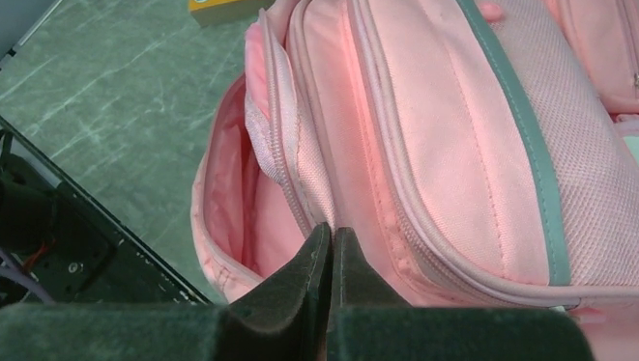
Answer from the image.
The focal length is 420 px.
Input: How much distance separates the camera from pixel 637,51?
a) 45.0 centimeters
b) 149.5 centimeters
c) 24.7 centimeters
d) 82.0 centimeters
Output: c
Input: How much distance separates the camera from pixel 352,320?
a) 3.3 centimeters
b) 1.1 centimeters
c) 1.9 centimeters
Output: a
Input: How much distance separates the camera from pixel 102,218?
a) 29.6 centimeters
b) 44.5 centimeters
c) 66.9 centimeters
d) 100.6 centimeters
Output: b
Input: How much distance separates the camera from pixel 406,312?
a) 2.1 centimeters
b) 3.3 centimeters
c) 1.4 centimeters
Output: b
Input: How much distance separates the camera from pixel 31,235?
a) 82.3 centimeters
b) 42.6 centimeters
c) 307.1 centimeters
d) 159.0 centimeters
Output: b
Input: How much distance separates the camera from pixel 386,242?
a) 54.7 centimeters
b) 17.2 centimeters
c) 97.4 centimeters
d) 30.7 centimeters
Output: b
